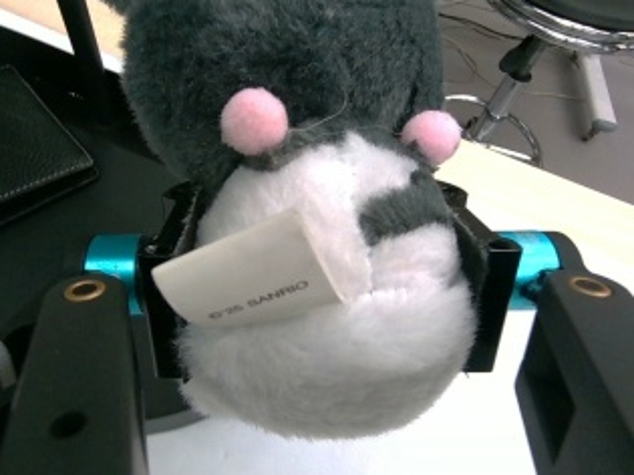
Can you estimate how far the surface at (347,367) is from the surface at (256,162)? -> approx. 0.037 m
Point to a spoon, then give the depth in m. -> no spoon in this image
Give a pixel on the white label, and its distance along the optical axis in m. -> (252,270), 0.066 m
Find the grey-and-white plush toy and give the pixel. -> (302,198)
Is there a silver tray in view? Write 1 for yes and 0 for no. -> 0
